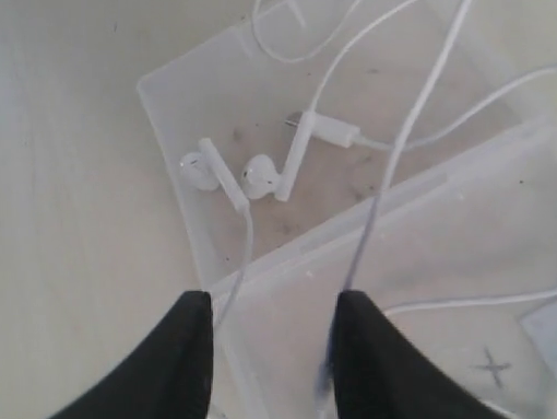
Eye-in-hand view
Of pixel (1,210) and pixel (250,386), the lower depth value goes to pixel (250,386).
Judging by eye, pixel (448,77) is 7 inches from the camera.
Measured from the camera, pixel (354,55) is 7 inches away.
In camera coordinates, pixel (356,200) has a depth of 7 inches.
The camera sees pixel (156,167) at a depth of 8 inches.
Pixel (405,49) and pixel (250,386) are 5 inches apart.
Pixel (405,49) sits 7 inches from the camera.
